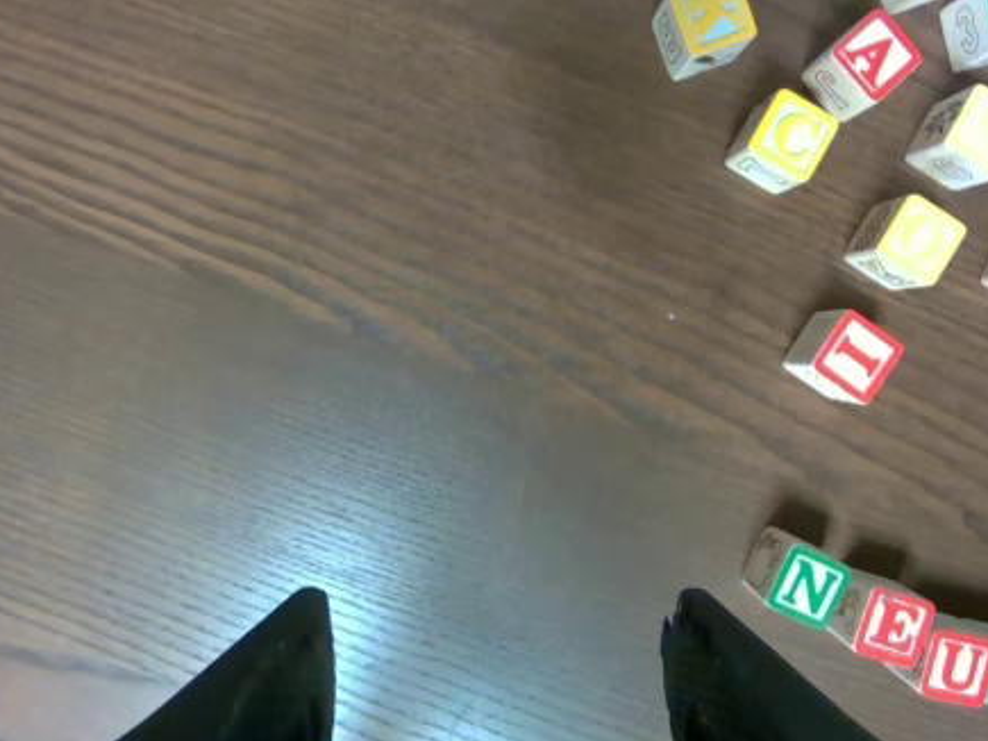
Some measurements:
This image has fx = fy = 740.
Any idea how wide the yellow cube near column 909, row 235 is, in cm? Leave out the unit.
3.8
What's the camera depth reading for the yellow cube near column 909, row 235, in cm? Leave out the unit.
30.9
